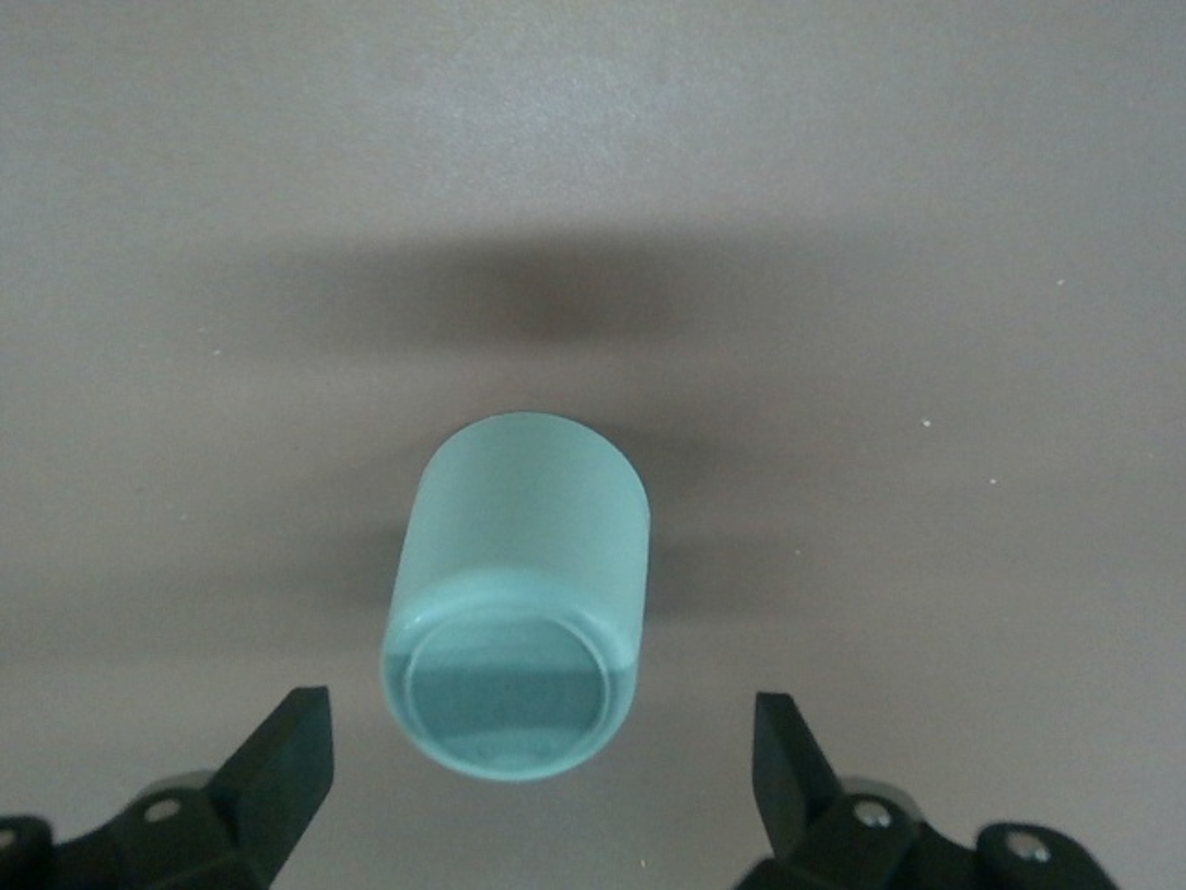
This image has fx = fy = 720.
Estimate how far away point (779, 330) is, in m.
0.212
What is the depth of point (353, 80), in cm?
18.6
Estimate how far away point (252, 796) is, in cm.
11.5
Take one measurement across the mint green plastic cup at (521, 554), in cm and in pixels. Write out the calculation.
Real span ~ 10.1 cm
Endpoints: (495, 777), (538, 414)
Apparent span = sqrt((538 - 495)**2 + (777 - 414)**2) = 366 px
